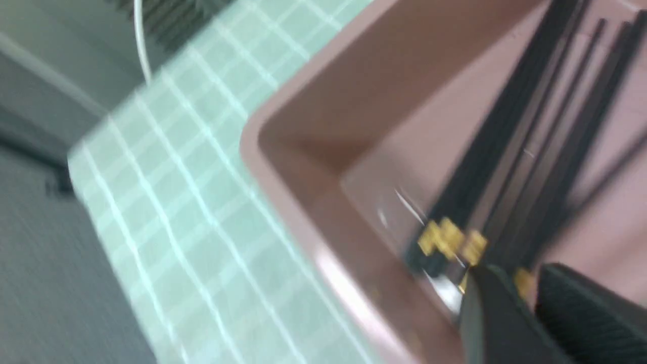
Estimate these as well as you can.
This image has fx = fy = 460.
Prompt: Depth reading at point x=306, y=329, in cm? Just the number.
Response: 32.7

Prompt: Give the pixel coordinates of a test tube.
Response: test tube not visible

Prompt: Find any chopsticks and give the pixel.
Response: x=505, y=131

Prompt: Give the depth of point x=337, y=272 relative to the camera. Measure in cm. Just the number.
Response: 23.3

